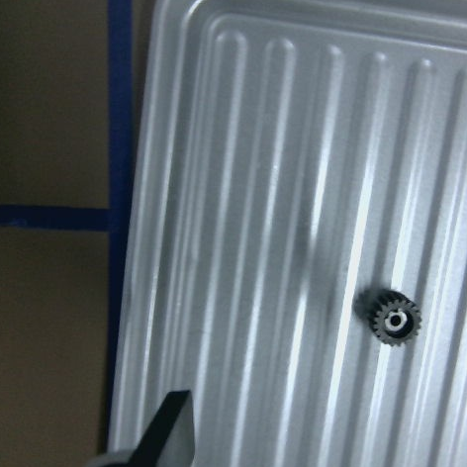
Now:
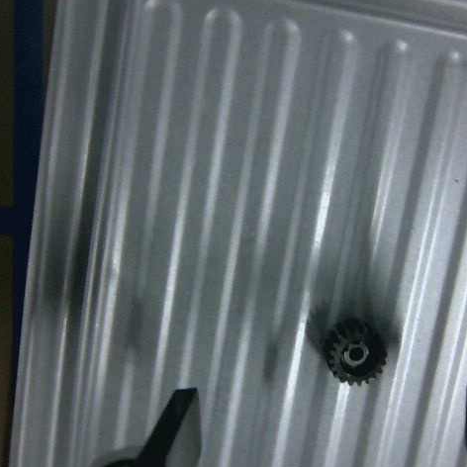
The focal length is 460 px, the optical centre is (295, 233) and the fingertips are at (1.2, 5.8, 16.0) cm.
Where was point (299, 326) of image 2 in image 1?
[346, 299]
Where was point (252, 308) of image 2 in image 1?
[307, 285]
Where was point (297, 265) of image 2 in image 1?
[343, 248]
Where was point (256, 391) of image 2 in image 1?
[311, 355]
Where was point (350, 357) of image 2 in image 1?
[391, 323]
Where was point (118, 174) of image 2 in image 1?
[195, 178]
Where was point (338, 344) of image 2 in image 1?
[381, 312]
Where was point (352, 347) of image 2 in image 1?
[392, 315]
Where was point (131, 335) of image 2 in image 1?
[207, 312]
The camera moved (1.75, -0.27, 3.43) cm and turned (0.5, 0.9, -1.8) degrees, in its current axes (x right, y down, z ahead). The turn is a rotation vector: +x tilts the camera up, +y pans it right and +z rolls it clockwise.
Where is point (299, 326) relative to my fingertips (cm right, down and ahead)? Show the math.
Same point in image 1: (346, 299)
Lens distortion: small
Without the rotation = (346, 299) rotated by (-0.5, -0.9, 1.8) degrees = (337, 304)
Parallax in x = 337 − 299 = 38 px
Pixels from centre = 337 − 295 = 42 px
Depth = (focal length × move right − pixels from centre × move ahead) / parallax = (460 × 1.75 − 42 × 3.43) / 38 = (805 − 144.06) / 38 = 660.94 / 38 = 17.4 cm
Right of the camera = (x − centre x) × depth / focal length = (299 − 295) × 17.4 / 460 = 0.2 cm
Down from the camera = (y − centre y) × depth / focal length = (326 − 233) × 17.4 / 460 = 3.5 cm
From the fingertips = (right, down, depth) − fingertips = (0.2, 3.5, 17.4) − (1.2, 5.8, 16.0) = (-1.0, -2.3, 1.4) cm
Would closing now pinch that exact spot? no
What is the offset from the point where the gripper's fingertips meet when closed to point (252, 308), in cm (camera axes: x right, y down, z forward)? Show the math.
Same point in image 1: (307, 285)
Lens distortion: small
Without the rotation = (307, 285) rotated by (-0.5, -0.9, 1.8) degrees = (298, 289)
Parallax in x = 298 − 252 = 46 px
Pixels from centre = 298 − 295 = 3 px
Depth = (focal length × move right − pixels from centre × move ahead) / parallax = (460 × 1.75 − 3 × 3.43) / 46 = (805 − 10.29) / 46 = 794.71 / 46 = 17.3 cm
Right of the camera = (x − centre x) × depth / focal length = (252 − 295) × 17.3 / 460 = -1.6 cm
Down from the camera = (y − centre y) × depth / focal length = (308 − 233) × 17.3 / 460 = 2.8 cm
From the fingertips = (right, down, depth) − fingertips = (-1.6, 2.8, 17.3) − (1.2, 5.8, 16.0) = (-2.8, -3.0, 1.3) cm
Would closing now pinch that exact spot? no
